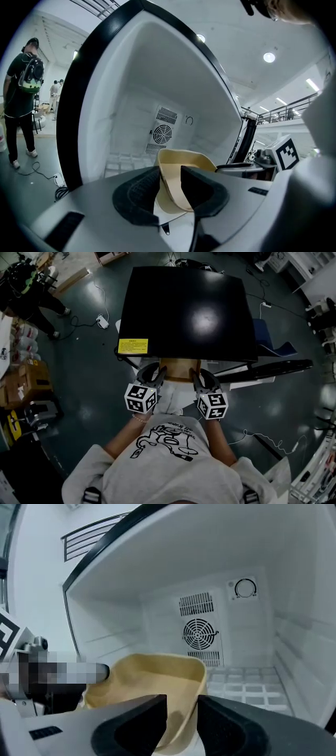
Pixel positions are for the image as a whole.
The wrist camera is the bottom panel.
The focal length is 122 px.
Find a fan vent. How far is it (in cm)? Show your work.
Location: (198, 631)
Opposite edges: (187, 623), (210, 645)
Apparent span = √((210 − 187)² + (645 − 623)²) = 32 px
True span ≈ 8.0 cm
Distance from the camera = focal length × true span / apparent span = 122 × 8.0 / 32 = 30.5 cm
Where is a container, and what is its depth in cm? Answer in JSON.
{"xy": [152, 676], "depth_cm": 17.9}
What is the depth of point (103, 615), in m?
0.261
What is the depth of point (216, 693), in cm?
20.5
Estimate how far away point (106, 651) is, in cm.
26.6
